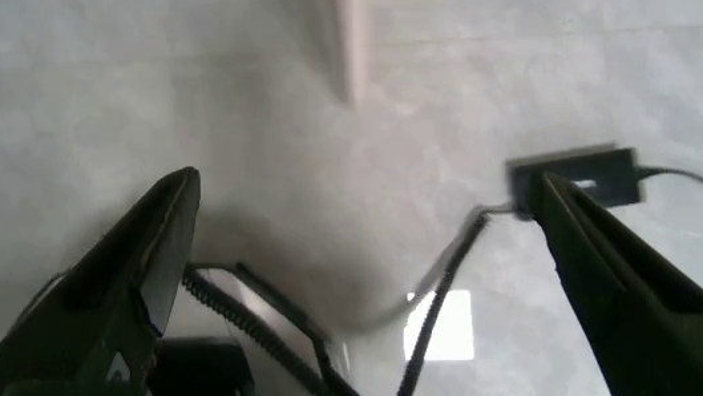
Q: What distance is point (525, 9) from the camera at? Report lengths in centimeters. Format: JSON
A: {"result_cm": 76.3}
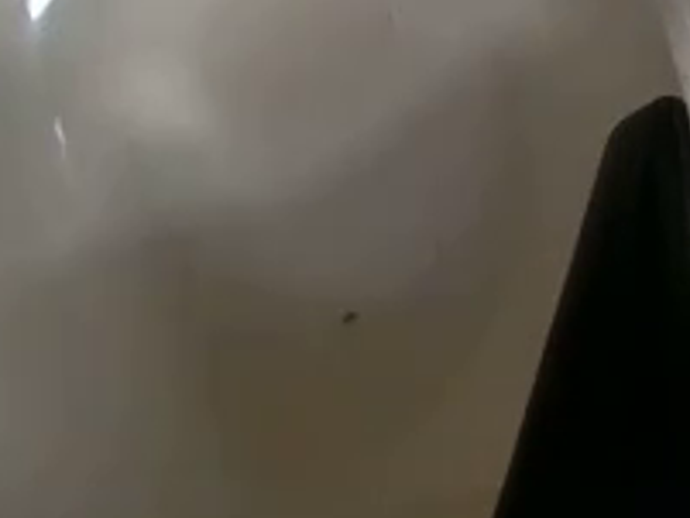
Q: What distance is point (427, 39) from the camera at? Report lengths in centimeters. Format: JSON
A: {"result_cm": 16.8}
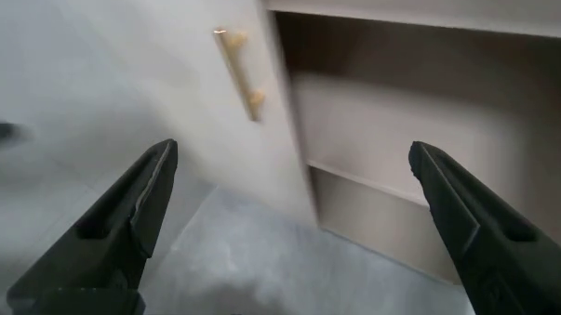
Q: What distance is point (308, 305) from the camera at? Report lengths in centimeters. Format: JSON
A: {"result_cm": 77.4}
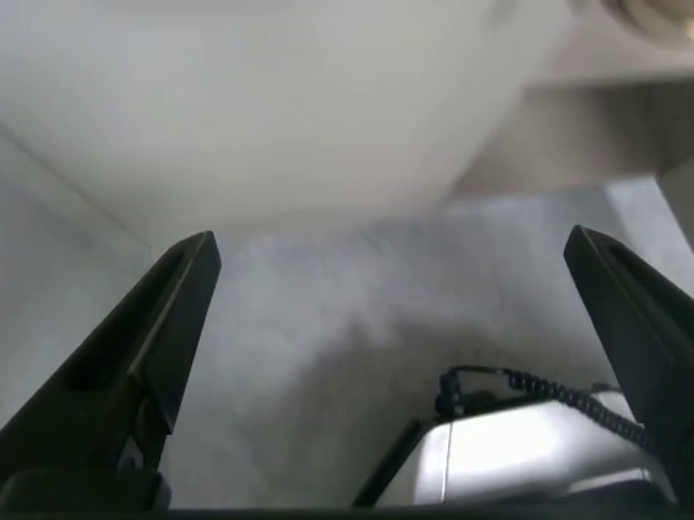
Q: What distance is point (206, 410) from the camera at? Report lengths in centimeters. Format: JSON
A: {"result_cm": 68.2}
